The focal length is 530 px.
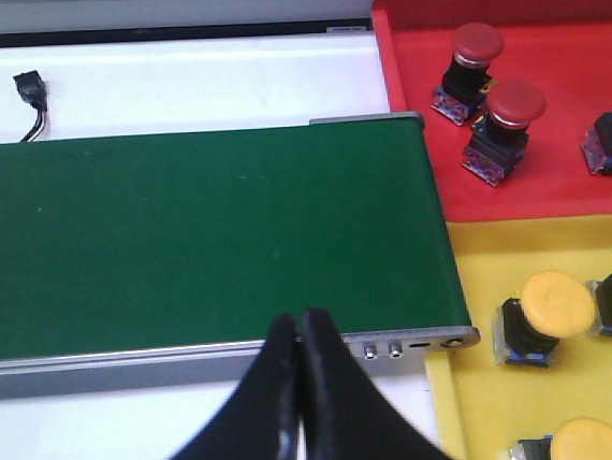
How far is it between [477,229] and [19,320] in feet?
0.94

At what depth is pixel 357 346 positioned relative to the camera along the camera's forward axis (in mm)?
288

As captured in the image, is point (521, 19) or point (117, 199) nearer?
point (117, 199)

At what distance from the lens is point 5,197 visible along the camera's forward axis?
33.0cm

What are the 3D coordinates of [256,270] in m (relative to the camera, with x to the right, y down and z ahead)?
(-0.029, 0.023, 0.306)

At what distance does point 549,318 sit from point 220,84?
0.33 metres

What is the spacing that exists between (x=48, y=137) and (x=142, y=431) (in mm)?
260

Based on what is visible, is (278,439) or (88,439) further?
(88,439)

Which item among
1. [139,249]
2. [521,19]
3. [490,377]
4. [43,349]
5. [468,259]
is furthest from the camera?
[521,19]

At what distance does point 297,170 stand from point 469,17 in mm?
268

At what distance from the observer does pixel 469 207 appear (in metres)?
0.37

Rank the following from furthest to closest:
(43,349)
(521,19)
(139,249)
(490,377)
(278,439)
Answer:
(521,19), (490,377), (139,249), (43,349), (278,439)

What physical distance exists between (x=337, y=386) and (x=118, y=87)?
45.3cm

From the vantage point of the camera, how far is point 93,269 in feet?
1.01

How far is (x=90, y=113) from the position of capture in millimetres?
457

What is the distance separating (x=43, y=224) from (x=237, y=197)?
0.388 feet

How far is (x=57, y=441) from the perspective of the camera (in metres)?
0.33

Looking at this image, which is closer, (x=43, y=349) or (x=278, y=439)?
(x=278, y=439)

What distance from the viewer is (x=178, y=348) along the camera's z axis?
285 mm

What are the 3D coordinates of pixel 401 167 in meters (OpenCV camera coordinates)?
(0.061, -0.041, 0.341)

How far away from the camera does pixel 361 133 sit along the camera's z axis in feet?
1.16

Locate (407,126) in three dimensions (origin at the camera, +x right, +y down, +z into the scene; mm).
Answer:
(69, -70, 357)

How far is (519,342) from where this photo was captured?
1.047 feet
